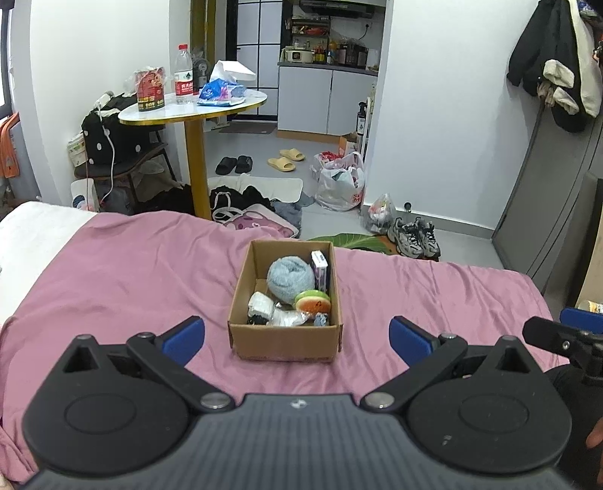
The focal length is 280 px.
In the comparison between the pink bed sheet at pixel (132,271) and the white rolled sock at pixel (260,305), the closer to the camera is the white rolled sock.
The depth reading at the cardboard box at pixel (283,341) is 37 centimeters.
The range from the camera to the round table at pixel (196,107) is 75 centimeters.
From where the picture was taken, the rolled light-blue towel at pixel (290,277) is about 47 centimeters away.
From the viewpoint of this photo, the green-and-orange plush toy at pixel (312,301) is 43 centimeters away.
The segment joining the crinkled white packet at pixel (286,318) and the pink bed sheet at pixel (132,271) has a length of 37 centimeters.
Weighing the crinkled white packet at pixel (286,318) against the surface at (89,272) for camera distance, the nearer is the crinkled white packet at pixel (286,318).
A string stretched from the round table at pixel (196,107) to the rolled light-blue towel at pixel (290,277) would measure 64 centimeters.
